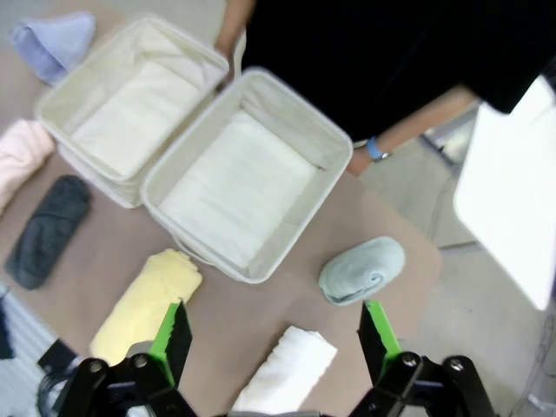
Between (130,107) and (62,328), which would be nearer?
(62,328)

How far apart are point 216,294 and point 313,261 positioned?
0.620 ft

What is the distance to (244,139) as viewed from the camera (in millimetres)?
589

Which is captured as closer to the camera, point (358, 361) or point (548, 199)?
point (358, 361)

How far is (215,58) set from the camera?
494mm

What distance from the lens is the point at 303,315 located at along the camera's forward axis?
561mm

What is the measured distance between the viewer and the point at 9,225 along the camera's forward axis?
1.450ft

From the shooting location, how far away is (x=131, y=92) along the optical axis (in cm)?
54.5

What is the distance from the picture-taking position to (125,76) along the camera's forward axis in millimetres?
532

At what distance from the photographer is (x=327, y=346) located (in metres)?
0.498

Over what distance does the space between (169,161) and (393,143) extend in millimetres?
452

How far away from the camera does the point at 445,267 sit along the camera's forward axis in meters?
1.765

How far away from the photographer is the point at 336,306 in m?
0.580

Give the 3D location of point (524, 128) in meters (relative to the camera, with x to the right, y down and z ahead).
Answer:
(0.990, -0.353, 0.953)

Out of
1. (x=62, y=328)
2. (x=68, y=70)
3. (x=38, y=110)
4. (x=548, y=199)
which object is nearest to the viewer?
(x=38, y=110)

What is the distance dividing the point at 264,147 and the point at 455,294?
1760mm

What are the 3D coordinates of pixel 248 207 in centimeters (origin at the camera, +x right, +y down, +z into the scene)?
(-5.3, -1.6, 56.7)

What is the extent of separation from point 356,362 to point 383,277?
0.276 m

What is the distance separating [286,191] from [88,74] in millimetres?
431

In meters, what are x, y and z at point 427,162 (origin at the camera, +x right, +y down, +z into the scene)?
(0.979, -0.353, 1.886)

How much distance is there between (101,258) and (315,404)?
0.483 meters

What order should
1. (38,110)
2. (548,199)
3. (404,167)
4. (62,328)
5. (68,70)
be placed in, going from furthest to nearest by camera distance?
(404,167) > (548,199) > (68,70) > (62,328) > (38,110)

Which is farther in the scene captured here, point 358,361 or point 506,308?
point 506,308
